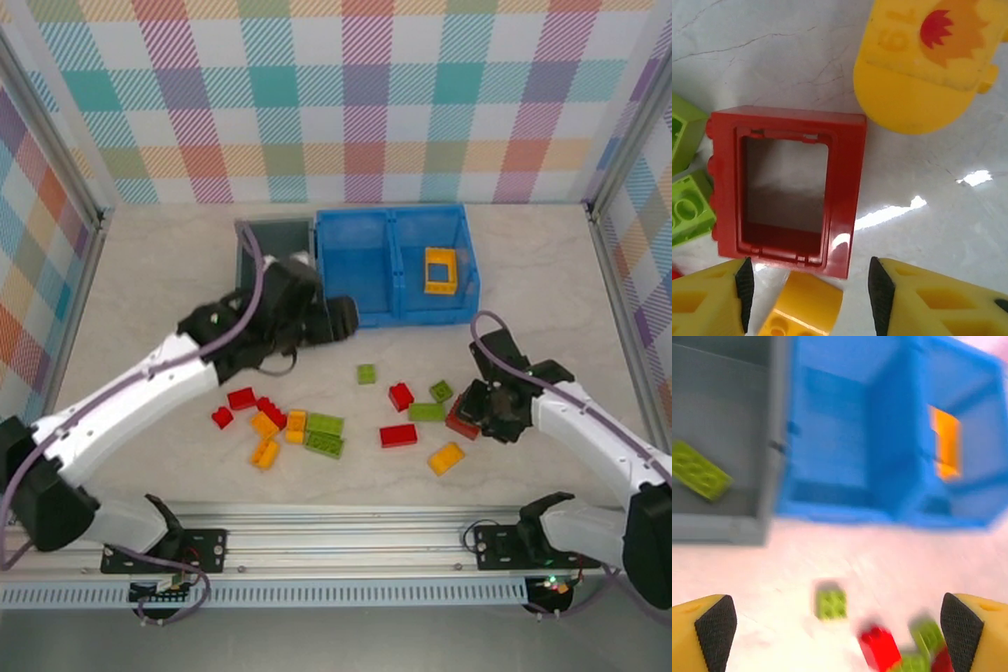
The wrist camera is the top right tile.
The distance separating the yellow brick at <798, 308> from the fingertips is 6.0 cm.
